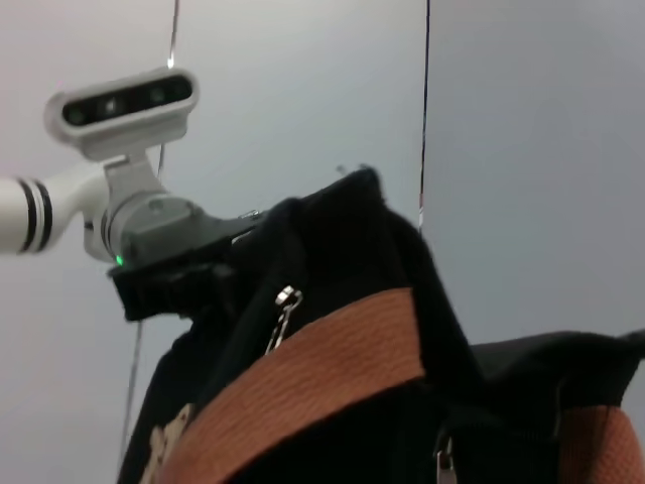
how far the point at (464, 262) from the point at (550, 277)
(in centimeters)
16.3

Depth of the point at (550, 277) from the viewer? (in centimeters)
75.7

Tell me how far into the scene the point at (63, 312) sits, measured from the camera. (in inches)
29.9

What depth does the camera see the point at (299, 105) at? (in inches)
36.8

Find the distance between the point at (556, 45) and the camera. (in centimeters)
79.0

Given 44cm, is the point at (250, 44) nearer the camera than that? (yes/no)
no

